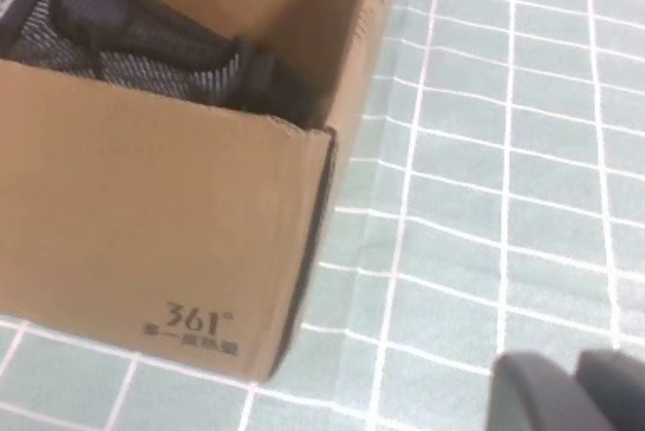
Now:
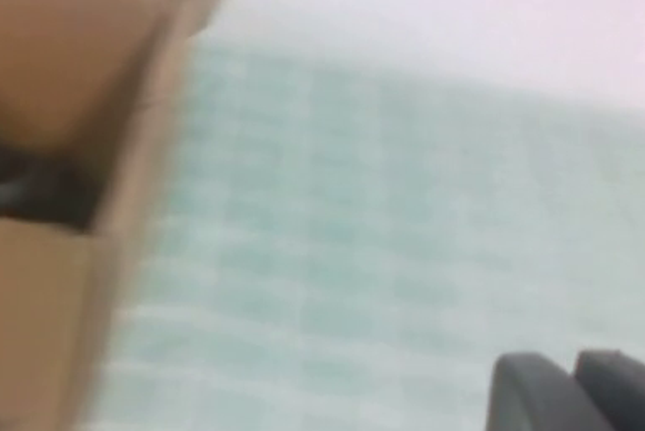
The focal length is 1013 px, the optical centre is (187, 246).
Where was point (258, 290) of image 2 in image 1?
[471, 194]
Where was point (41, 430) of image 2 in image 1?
[256, 325]
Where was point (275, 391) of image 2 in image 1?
[493, 301]
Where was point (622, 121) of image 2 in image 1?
out of view
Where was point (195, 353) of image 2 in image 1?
[404, 256]
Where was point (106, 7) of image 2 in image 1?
out of view
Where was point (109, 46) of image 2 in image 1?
out of view
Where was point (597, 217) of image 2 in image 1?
out of view
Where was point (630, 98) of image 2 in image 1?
out of view
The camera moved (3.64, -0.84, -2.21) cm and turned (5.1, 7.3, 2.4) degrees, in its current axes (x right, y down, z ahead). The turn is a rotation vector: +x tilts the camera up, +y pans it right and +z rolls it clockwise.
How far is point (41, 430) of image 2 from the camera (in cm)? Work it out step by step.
In image 1: (256, 325)
Lens distortion: small
Without the rotation = (256, 325) rotated by (-5.1, -7.3, -2.4) degrees = (132, 416)
Parallax in x = 132 - 41 = 91 px
Pixels from centre = 132 - 187 = -55 px
Depth = (focal length * move right - pixels from centre * move ahead) / parallax = (1013 * 3.64 - (-55) * (-2.21)) / 91 = (3687.32 - 121.55) / 91 = 3565.77 / 91 = 39.2 cm
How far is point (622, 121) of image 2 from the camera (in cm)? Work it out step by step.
In image 1: out of view, so can't triangulate
Estimated depth ~ 75.3 cm
